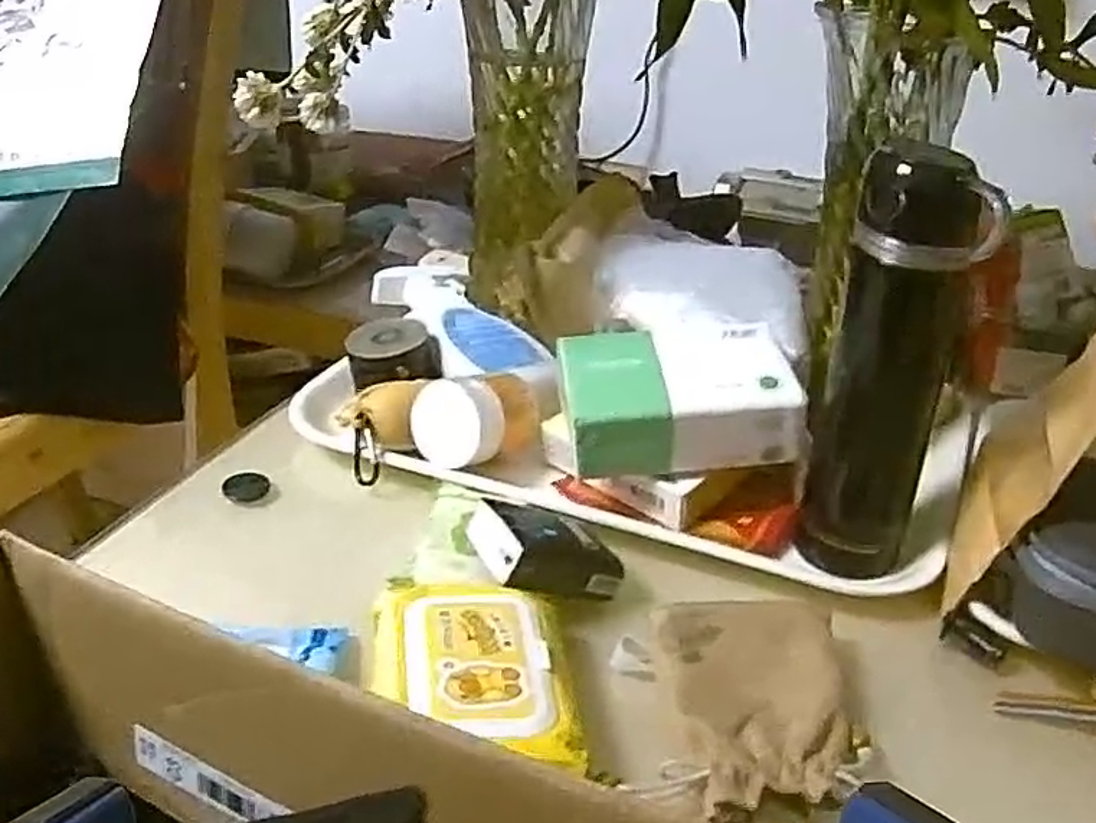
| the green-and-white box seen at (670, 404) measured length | 13 cm |
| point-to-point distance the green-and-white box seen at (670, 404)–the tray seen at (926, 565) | 18 cm |
